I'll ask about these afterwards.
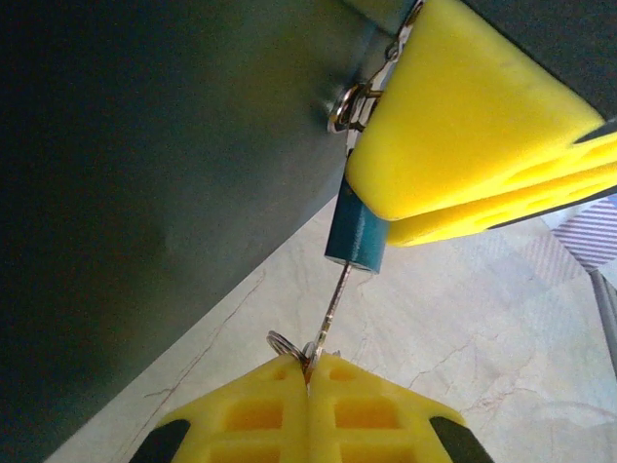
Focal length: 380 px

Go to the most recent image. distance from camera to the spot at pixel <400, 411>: 66 mm
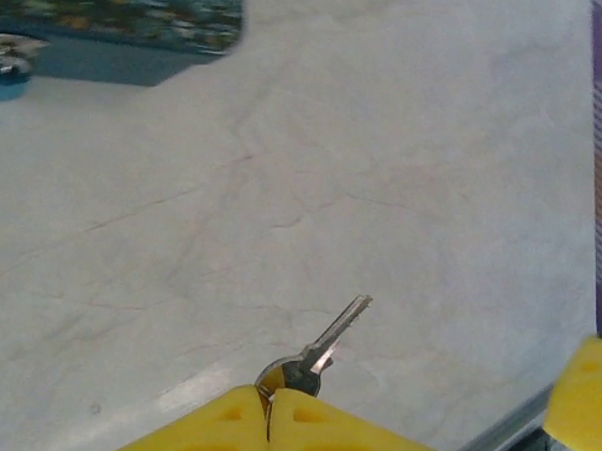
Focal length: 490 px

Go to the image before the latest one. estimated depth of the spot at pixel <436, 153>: 67 mm
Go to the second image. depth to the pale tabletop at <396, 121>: 371 mm
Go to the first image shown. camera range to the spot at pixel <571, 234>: 608 mm
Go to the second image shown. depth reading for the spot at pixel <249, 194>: 292 mm
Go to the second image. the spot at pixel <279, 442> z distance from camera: 70 mm
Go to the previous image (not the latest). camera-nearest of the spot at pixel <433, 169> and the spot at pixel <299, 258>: the spot at pixel <433, 169>
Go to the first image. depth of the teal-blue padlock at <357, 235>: 79 mm
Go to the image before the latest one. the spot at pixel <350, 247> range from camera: 79 mm
